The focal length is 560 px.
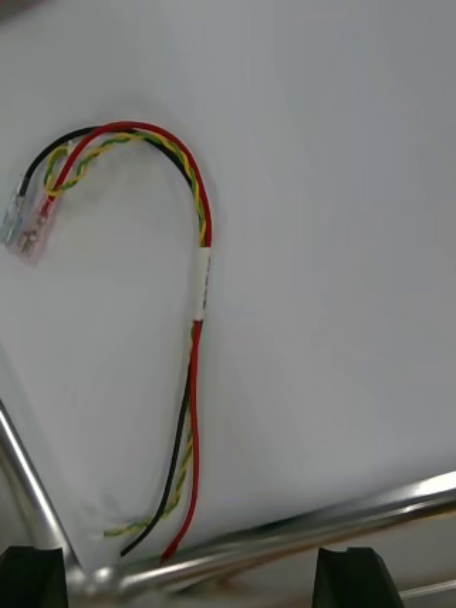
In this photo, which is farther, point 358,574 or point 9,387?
point 9,387

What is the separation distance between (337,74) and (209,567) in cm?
17.3

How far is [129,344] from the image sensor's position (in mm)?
188

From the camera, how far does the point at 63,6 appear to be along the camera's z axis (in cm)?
15.6

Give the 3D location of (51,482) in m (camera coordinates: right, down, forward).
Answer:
(-0.065, 0.066, 0.205)

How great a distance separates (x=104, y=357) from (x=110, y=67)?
0.09 metres

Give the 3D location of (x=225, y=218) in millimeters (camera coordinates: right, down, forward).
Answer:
(-1, -27, 175)

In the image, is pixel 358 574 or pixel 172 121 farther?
pixel 172 121

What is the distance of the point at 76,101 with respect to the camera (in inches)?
6.47

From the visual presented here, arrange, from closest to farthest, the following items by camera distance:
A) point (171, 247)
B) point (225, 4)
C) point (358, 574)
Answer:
point (358, 574) → point (225, 4) → point (171, 247)

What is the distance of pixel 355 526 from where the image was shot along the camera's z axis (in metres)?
0.20

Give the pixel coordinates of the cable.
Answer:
(201, 264)

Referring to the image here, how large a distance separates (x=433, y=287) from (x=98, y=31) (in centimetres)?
12.8

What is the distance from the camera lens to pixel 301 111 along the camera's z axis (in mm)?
165

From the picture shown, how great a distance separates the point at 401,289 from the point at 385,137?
0.155 feet

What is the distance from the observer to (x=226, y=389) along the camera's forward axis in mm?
192

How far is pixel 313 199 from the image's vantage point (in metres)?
0.17

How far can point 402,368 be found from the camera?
0.620 feet
